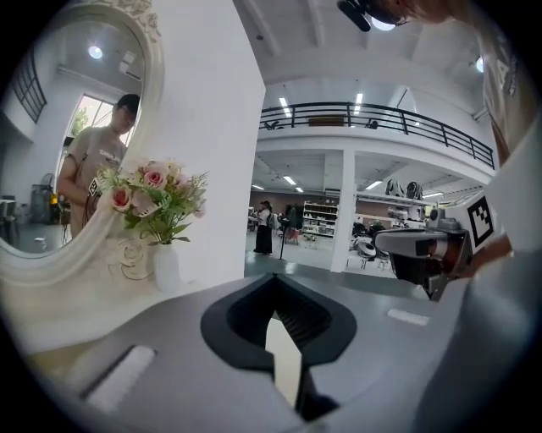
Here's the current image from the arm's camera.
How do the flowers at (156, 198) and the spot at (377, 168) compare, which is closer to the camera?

the flowers at (156, 198)

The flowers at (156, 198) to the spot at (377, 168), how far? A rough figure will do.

approx. 4.1 m

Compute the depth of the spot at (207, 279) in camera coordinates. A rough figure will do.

approx. 0.5 m

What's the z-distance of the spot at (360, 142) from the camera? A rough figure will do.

approx. 1.9 m

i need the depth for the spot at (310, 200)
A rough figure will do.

approx. 4.7 m

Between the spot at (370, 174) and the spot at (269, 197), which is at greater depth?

the spot at (269, 197)

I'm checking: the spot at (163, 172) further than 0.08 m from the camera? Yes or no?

yes

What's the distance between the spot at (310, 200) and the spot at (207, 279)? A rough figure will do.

approx. 4.6 m

